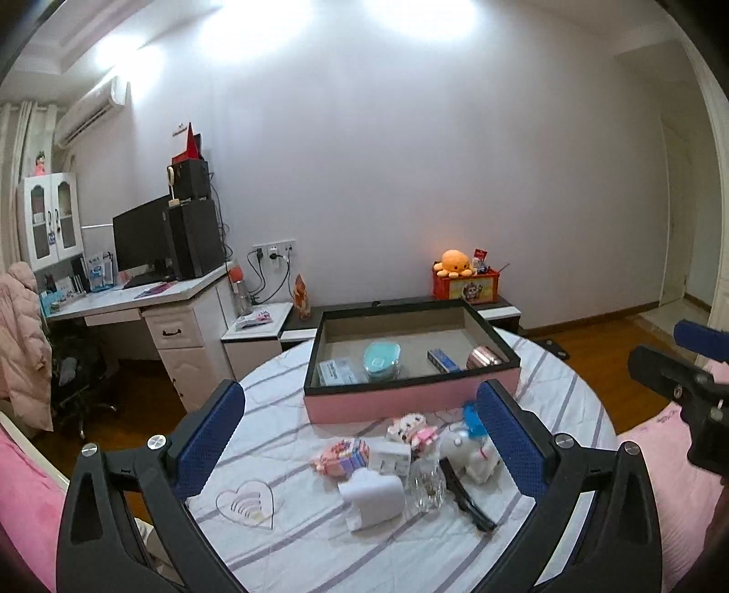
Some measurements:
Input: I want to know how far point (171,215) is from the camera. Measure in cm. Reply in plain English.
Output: The scene depth at point (171,215) is 105.8 cm.
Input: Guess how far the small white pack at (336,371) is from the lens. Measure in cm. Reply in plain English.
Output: The distance from the camera to the small white pack at (336,371) comes out to 38.2 cm.
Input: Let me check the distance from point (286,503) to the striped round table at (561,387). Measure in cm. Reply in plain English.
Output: Measured in 3D, the distance from point (286,503) to the striped round table at (561,387) is 38.4 cm.
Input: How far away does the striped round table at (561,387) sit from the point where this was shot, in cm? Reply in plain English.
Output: The striped round table at (561,387) lies at roughly 31.4 cm from the camera.
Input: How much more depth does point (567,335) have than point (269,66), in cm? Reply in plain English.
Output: Compared with point (269,66), point (567,335) is farther from the lens by 52.6 cm.
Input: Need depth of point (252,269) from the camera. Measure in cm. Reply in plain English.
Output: Point (252,269) sits 150.3 cm from the camera.
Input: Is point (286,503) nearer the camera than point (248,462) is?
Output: Yes.
